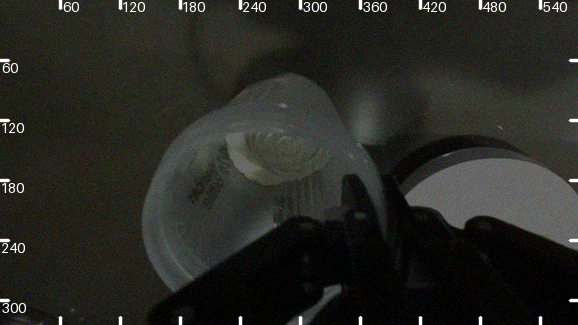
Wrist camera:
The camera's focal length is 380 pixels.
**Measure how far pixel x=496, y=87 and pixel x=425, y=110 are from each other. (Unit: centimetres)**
6.2 centimeters

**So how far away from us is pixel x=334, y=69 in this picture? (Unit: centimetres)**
34.3 centimeters

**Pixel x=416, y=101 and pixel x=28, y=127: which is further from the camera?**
Pixel x=28, y=127

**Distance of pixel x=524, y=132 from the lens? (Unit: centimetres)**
34.2 centimeters

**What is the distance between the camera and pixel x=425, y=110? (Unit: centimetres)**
34.6 centimeters

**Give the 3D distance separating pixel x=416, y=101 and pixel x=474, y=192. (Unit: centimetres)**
9.6 centimeters

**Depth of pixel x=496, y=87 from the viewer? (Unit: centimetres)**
32.9 centimeters

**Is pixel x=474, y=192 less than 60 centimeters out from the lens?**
Yep

